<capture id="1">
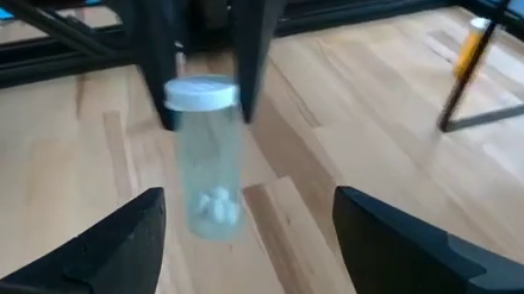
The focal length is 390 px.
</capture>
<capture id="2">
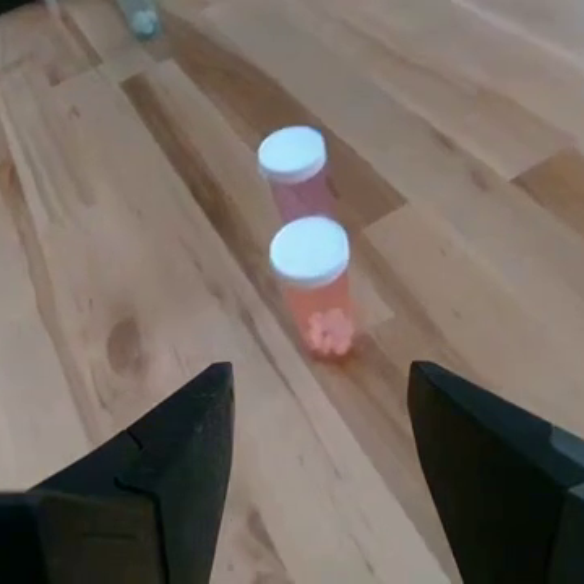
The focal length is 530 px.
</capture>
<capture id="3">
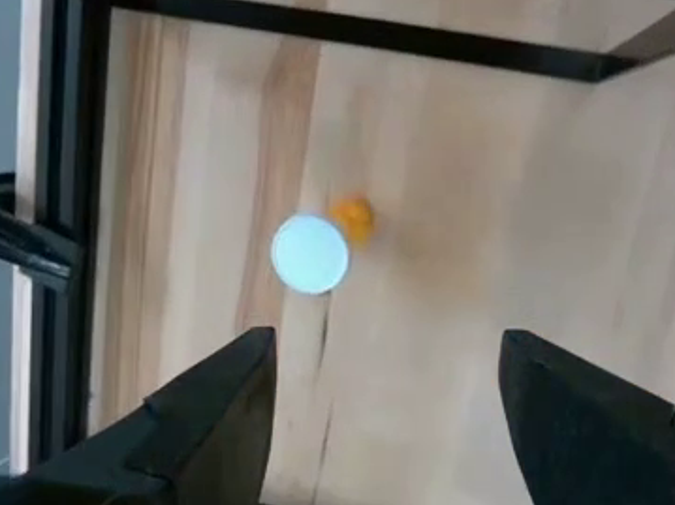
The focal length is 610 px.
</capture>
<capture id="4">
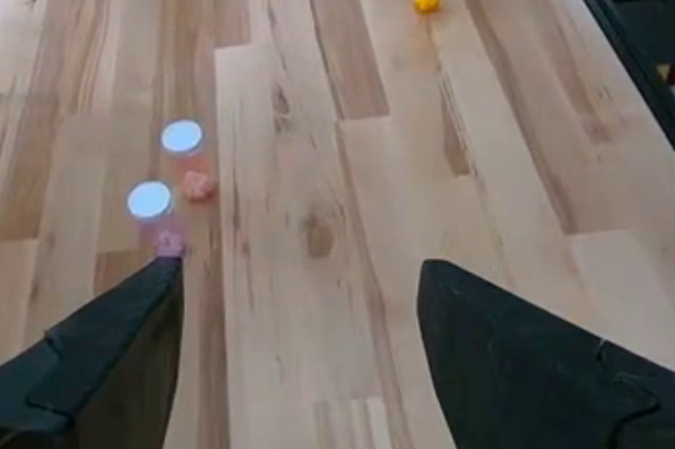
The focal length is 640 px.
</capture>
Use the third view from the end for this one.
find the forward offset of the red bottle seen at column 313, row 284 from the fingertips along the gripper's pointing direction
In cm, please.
6.7
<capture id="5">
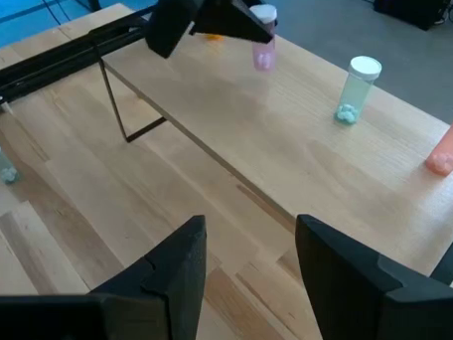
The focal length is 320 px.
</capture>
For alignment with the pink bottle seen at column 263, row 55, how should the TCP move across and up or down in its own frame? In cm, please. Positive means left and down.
[-2.9, -5.1]
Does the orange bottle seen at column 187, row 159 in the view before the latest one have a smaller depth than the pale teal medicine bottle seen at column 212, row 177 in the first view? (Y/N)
N
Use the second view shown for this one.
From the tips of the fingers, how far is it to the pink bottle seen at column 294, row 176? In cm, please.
11.2
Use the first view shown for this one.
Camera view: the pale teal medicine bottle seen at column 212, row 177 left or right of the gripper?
left
